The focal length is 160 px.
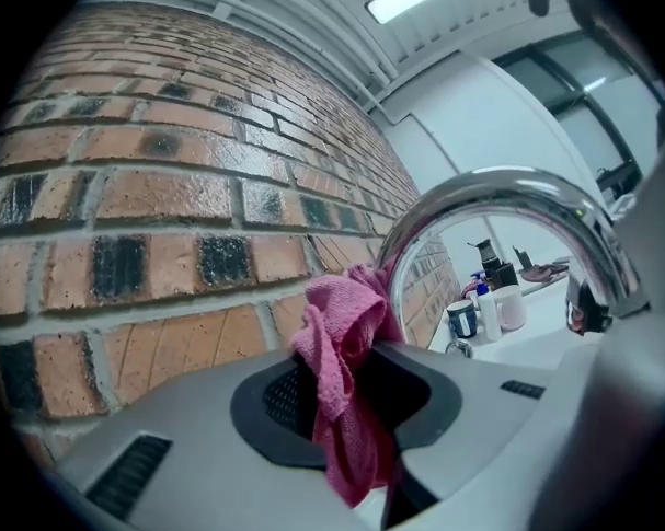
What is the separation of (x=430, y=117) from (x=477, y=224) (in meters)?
1.085

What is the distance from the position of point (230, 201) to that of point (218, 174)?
0.112 ft

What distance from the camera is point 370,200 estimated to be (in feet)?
1.195

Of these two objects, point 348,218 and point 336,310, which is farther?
point 348,218

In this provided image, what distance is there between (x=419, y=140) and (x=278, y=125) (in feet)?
5.198

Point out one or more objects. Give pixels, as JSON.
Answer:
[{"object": "arched spout", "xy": [502, 196]}]

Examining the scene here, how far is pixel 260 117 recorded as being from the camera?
0.645 feet

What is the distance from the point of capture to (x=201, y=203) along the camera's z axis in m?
0.114

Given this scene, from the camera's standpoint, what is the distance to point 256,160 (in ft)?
0.557

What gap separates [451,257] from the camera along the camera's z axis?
3.732ft

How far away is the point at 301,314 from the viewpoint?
15.0cm

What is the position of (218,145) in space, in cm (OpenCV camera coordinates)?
(-12.8, -13.2, 13.7)

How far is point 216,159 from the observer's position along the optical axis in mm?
132

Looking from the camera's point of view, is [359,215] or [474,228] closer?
[359,215]

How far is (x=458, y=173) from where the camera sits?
100.5 cm

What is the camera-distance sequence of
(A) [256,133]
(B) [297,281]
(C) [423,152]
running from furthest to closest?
1. (C) [423,152]
2. (A) [256,133]
3. (B) [297,281]

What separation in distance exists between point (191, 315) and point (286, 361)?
0.240 ft

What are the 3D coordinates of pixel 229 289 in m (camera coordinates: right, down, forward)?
(-0.078, 0.019, 0.114)
